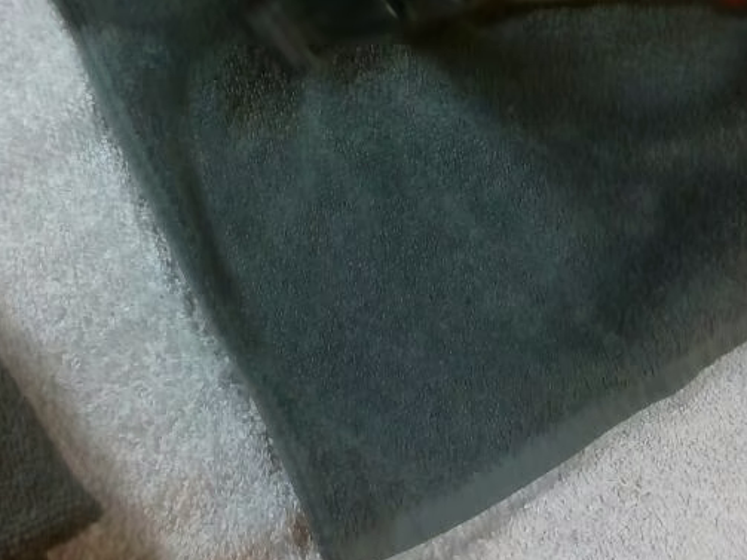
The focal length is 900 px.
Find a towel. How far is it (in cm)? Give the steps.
Location: (502, 247)
Edge pixels: (185, 275), (722, 7)
Span in the image = √((722 - 185)² + (275 - 7)²) = 600 px
Actual span ≈ 23.1 cm
Distance = focal length · actual span / span in the image = 900 · 23.1 / 600 = 34.6 cm
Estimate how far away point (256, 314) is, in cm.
30.8
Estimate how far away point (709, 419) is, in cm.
34.1
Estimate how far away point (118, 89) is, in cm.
31.0
